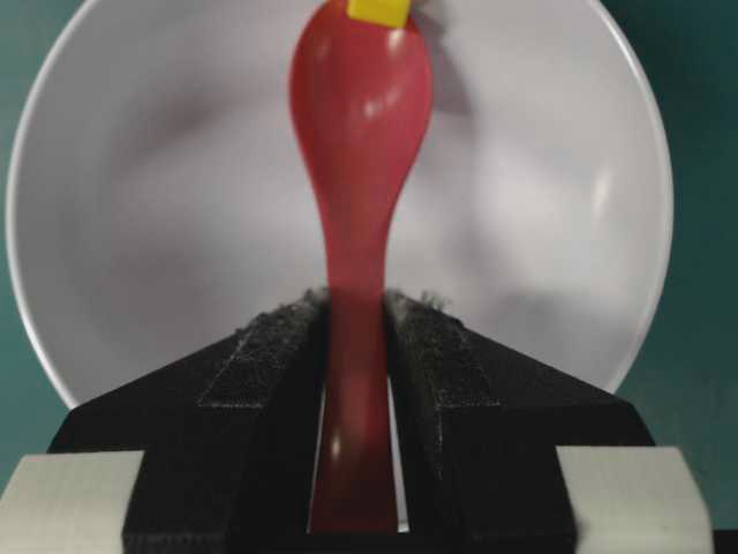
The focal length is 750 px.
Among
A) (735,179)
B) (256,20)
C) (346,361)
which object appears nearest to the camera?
(346,361)

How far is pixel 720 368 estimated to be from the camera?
0.785 ft

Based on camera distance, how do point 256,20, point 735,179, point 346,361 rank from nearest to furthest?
point 346,361
point 256,20
point 735,179

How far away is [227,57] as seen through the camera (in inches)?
7.76

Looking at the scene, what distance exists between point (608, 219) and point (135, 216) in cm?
12.8

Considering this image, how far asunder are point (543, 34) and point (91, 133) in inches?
4.48

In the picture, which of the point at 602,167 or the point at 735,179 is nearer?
the point at 602,167

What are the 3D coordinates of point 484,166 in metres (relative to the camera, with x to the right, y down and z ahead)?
(0.035, -0.035, 0.216)

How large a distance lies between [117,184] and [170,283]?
0.034m

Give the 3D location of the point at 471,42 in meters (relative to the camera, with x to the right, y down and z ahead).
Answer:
(0.027, -0.062, 0.187)

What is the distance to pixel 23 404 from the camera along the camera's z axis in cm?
26.1

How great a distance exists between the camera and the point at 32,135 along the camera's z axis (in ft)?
0.588

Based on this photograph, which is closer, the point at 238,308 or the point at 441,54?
the point at 441,54

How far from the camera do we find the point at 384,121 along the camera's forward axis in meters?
0.182

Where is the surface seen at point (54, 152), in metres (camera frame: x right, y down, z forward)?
(-0.077, -0.034, 0.185)

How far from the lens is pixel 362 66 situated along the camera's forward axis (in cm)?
18.4

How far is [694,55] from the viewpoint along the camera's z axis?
22.9 cm

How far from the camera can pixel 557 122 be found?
19.1 cm

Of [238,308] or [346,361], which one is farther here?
[238,308]

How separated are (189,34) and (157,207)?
0.171 ft

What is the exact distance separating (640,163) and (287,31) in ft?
0.306

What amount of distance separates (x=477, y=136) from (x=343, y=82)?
0.047 m

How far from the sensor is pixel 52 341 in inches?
7.60
